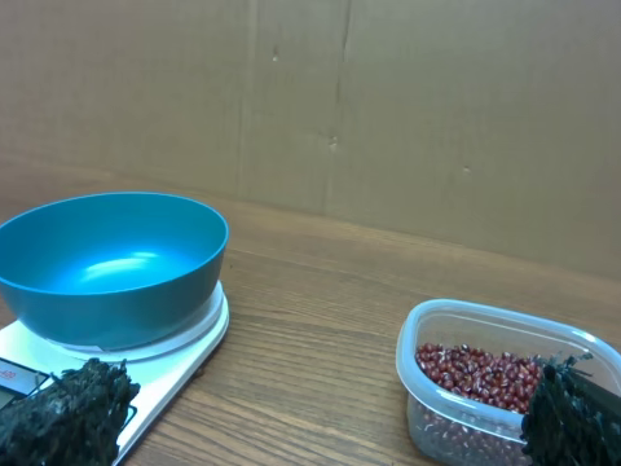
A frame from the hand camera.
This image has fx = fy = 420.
The bowl seen at 100,263 lies ahead of the gripper tips, along the gripper axis, by twenty-six centimetres.
In the left-right direction, the scale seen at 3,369 is displaced from the claw by twenty-three centimetres left.
The estimated depth of the scale from the camera is twenty-nine centimetres.
